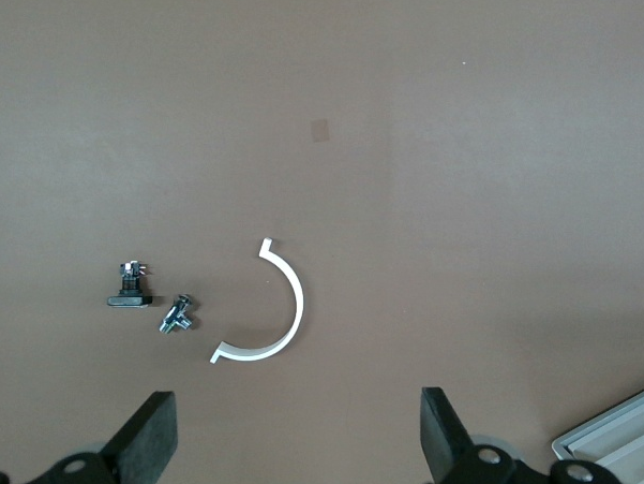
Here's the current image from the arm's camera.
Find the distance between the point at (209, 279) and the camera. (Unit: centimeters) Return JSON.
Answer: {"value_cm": 59.4}
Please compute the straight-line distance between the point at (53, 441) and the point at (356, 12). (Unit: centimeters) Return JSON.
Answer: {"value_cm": 76.1}
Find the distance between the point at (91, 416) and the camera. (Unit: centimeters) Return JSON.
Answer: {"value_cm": 62.1}
